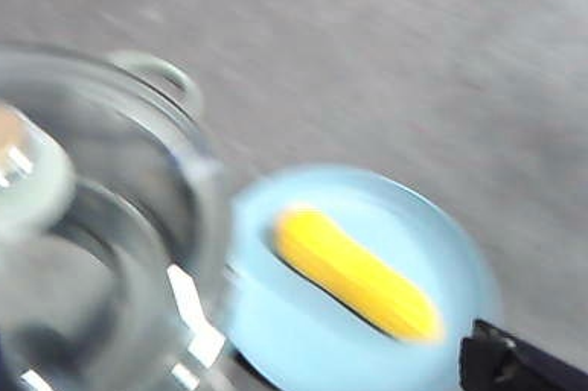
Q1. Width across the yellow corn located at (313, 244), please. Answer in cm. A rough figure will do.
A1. Roughly 4 centimetres.

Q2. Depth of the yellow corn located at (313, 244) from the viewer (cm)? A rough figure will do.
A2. Roughly 48 centimetres.

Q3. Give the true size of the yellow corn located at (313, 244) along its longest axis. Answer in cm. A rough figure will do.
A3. Roughly 14 centimetres.

